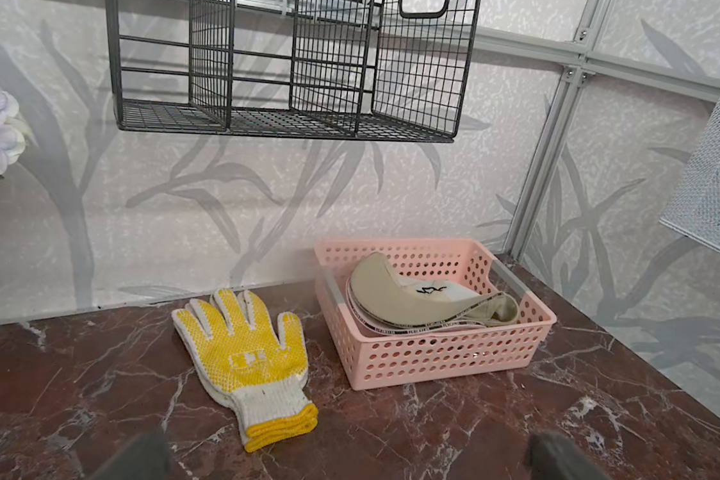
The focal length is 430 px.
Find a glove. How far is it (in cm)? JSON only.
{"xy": [252, 366], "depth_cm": 50.9}
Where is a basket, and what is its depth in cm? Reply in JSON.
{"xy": [384, 361], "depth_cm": 50.6}
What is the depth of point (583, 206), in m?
0.826
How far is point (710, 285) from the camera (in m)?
0.655
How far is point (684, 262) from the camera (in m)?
0.684
